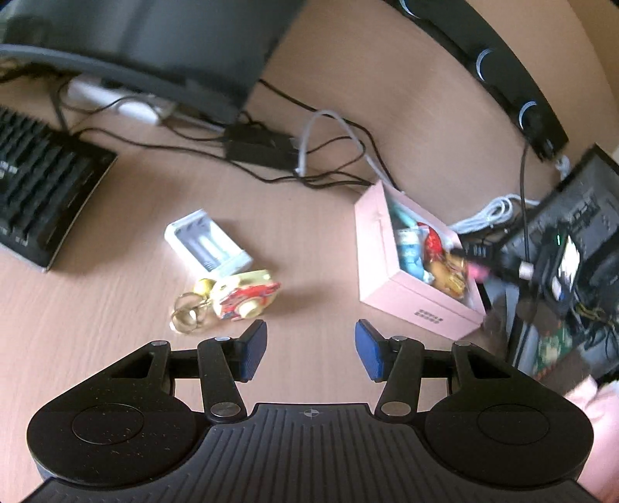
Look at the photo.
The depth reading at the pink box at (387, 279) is 315 mm.
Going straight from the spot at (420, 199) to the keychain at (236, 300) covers 425 mm.
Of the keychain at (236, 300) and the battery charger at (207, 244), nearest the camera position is the keychain.
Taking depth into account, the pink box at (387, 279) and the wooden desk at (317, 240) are 102 mm apart.
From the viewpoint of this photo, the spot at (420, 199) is 518 mm away.
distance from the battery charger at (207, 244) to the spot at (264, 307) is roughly 80 mm
